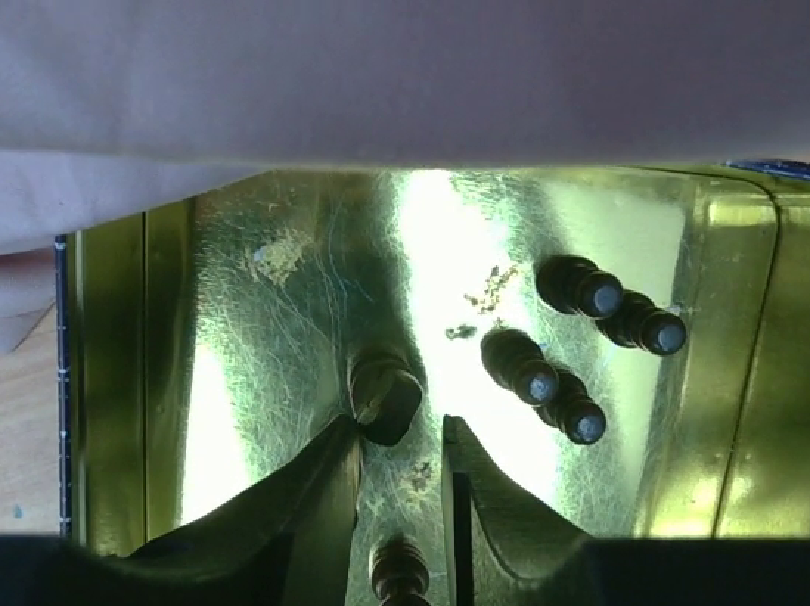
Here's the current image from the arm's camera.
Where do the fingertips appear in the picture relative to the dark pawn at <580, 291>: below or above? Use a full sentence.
The fingertips appear below the dark pawn at <580, 291> in the picture.

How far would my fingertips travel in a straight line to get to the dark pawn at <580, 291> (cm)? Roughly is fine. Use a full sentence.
The distance from the fingertips to the dark pawn at <580, 291> is 5 cm.

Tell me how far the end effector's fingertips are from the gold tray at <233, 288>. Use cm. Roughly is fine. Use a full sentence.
Measured at the fingertips, my distance to the gold tray is 6 cm.

